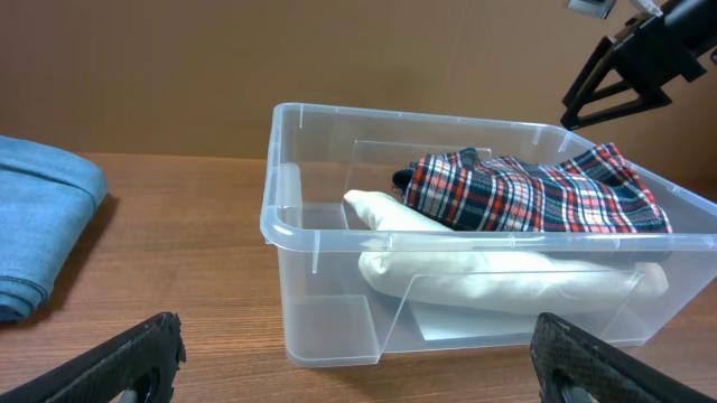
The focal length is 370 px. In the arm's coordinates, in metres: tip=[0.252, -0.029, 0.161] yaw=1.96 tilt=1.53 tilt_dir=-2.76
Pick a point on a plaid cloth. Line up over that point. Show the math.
Plaid cloth: pixel (525, 190)
Going straight down, the gripper lands: below the image
Offset right in the image ~ 0.149 m
Offset up in the image ~ 0.209 m
Image right, in the arm's axes = (cos(yaw), sin(yaw)) = (cos(1.96), sin(1.96)) = (-0.379, 0.925)
Image up, in the arm's axes = (-sin(yaw), cos(yaw)) = (-0.925, -0.379)
Move = offset right * image right + offset up * image up = 0.149 * (-0.379, 0.925) + 0.209 * (-0.925, -0.379) = (-0.250, 0.059) m
Target = tip + move = (0.252, -0.029) + (-0.250, 0.059) = (0.002, 0.030) m
Distance to move = sqrt((-0.250)**2 + 0.059**2) = 0.257 m
Already lined up (within 0.02 m)? 0.257 >= 0.02, so no
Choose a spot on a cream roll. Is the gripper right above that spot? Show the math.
Cream roll: pixel (494, 274)
Going straight down, the gripper lands: below the image
Offset right in the image ~ 0.096 m
Offset up in the image ~ 0.114 m
Image right, in the arm's axes = (cos(yaw), sin(yaw)) = (cos(1.96), sin(1.96)) = (-0.379, 0.925)
Image up, in the arm's axes = (-sin(yaw), cos(yaw)) = (-0.925, -0.379)
Move = offset right * image right + offset up * image up = 0.096 * (-0.379, 0.925) + 0.114 * (-0.925, -0.379) = (-0.142, 0.046) m
Target = tip + move = (0.252, -0.029) + (-0.142, 0.046) = (0.110, 0.017) m
Distance to move = sqrt((-0.142)**2 + 0.046**2) = 0.149 m
Lined up (within 0.02 m)? 0.149 >= 0.02, so no
